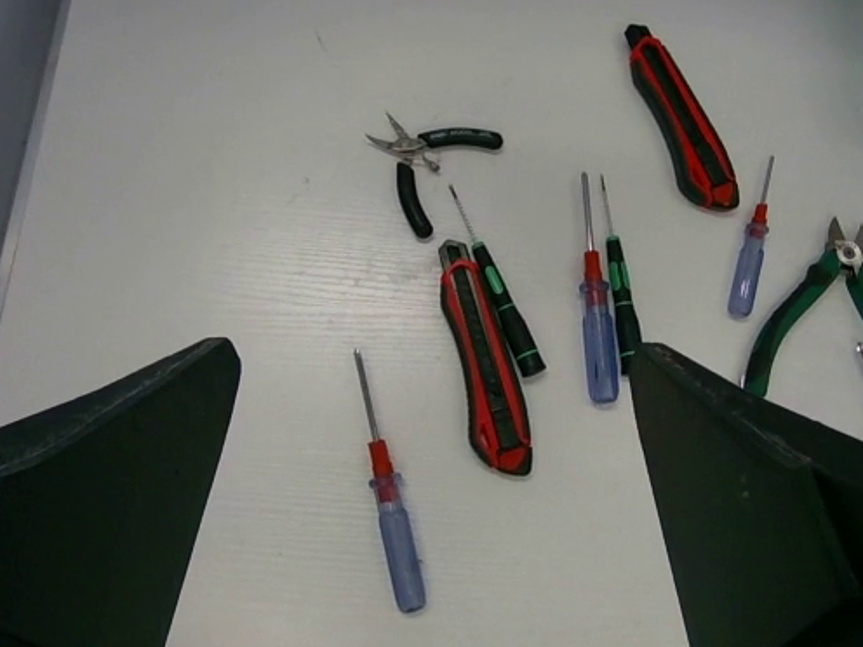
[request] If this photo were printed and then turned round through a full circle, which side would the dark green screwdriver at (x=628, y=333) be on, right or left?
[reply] Right.
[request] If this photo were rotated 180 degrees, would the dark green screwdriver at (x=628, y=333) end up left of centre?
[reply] Yes.
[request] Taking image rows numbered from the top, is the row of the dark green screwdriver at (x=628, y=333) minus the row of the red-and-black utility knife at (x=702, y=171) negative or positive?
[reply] Positive.
